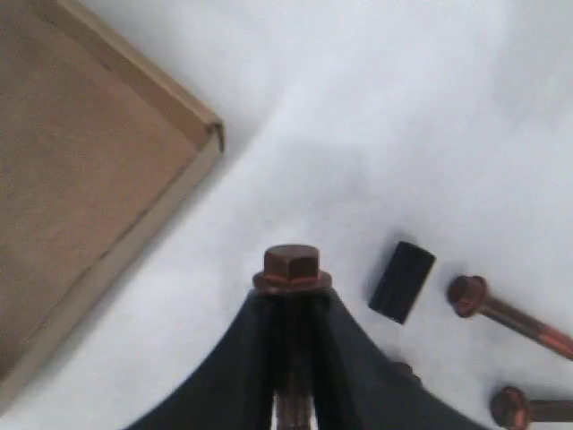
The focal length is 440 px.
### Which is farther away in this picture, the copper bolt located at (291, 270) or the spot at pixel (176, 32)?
I'd go with the spot at pixel (176, 32).

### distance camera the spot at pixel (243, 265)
20.5 cm.

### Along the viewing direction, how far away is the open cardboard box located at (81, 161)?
I'd estimate 19.5 cm.

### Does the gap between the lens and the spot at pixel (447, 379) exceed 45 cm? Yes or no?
No

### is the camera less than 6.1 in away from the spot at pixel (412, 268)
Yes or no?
No

